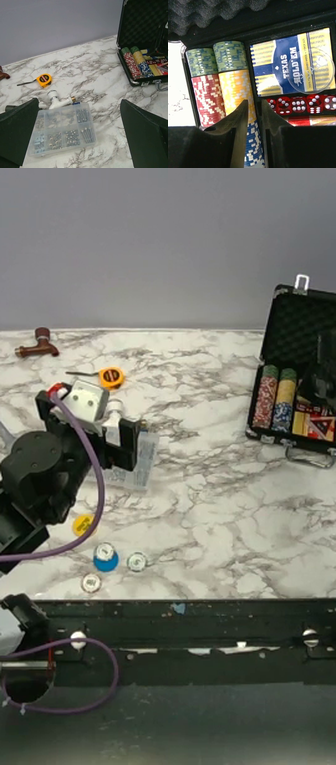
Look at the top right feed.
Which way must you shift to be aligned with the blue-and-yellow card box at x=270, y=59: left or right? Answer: right
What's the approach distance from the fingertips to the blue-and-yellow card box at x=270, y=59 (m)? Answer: 0.048 meters
